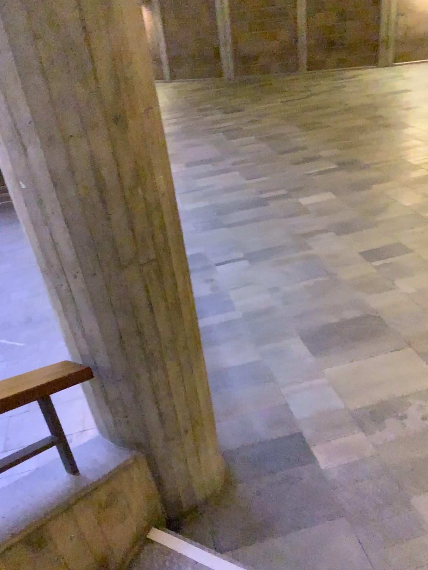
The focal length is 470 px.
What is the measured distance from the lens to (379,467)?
2.31 m

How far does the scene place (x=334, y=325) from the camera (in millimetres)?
3297

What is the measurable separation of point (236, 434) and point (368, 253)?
2189mm

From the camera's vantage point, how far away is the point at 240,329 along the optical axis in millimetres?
3391

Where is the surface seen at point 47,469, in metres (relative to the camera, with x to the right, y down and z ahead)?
(-0.60, 0.69, 1.71)

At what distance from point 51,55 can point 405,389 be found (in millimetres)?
2452

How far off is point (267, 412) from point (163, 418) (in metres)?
1.00

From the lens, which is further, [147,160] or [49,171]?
[147,160]

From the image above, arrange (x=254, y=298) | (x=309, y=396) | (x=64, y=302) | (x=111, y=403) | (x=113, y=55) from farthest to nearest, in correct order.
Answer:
(x=254, y=298) → (x=309, y=396) → (x=111, y=403) → (x=64, y=302) → (x=113, y=55)

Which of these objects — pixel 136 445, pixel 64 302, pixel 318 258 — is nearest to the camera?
pixel 64 302

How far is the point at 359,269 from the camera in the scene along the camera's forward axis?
388 cm

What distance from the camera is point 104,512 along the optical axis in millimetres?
1747

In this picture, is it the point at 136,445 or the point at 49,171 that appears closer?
the point at 49,171

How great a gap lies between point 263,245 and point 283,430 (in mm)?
2200

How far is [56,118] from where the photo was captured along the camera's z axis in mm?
1240

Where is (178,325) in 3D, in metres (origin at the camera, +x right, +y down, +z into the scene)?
(-0.13, 0.17, 1.76)

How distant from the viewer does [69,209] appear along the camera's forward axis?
4.48 ft

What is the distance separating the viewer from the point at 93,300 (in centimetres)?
154

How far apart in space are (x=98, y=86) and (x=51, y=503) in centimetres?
127

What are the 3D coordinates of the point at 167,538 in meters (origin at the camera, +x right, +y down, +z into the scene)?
(-0.19, 1.08, 1.96)

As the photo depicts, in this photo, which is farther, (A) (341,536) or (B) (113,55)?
(A) (341,536)

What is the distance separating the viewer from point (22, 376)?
4.85ft

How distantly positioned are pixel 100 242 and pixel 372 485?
1.74 metres
